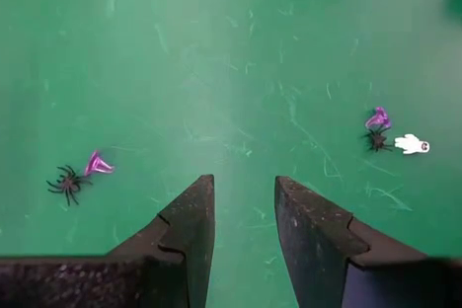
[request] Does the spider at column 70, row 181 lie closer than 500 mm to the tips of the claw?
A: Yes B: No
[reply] A
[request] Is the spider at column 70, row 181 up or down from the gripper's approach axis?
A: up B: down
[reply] B
